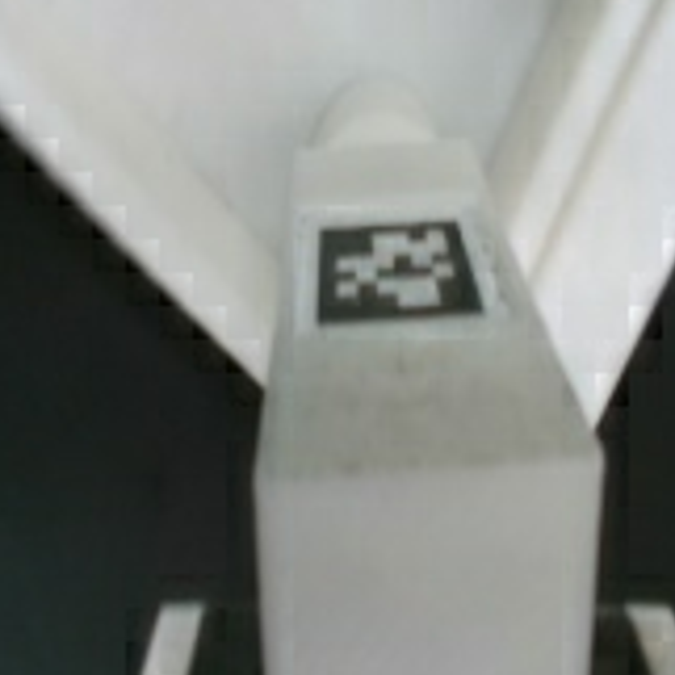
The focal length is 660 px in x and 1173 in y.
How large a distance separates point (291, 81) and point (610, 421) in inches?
3.64

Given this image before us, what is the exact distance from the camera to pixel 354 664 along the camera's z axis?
0.207 ft

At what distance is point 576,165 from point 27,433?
0.444 feet

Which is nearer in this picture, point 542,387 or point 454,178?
point 542,387

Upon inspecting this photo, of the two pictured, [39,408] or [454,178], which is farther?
[39,408]

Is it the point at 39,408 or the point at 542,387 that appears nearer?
the point at 542,387

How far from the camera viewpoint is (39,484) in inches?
6.84

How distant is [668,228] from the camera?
126mm

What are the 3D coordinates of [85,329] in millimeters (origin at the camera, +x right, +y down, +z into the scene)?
(-61, -1, 165)

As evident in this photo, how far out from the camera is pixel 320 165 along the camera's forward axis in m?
0.100

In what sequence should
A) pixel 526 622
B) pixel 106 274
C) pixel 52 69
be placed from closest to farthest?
pixel 526 622, pixel 52 69, pixel 106 274

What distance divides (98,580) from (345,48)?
102mm

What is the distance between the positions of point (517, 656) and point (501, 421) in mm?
13

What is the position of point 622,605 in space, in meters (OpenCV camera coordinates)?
(0.077, 0.041, 0.177)

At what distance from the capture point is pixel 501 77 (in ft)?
0.484

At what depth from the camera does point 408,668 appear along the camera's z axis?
2.49 inches

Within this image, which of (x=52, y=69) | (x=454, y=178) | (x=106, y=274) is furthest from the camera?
(x=106, y=274)

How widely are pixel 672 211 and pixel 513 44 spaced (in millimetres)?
40

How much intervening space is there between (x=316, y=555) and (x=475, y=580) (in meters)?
0.015

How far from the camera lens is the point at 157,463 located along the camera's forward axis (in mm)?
172

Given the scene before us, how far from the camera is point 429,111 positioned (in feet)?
0.491

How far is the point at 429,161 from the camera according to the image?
3.88 inches

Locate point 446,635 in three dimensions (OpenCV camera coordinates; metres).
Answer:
(0.010, 0.016, 0.062)
